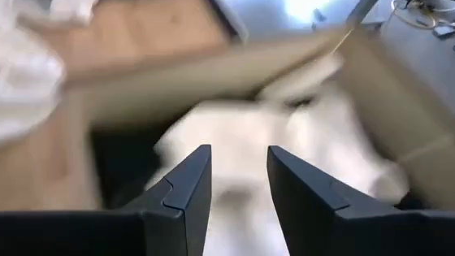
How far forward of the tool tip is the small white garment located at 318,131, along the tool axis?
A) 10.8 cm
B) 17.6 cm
A) 10.8 cm
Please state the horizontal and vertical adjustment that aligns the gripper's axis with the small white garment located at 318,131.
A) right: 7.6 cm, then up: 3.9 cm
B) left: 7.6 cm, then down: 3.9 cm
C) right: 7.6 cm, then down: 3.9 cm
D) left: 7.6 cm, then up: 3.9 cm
C) right: 7.6 cm, then down: 3.9 cm
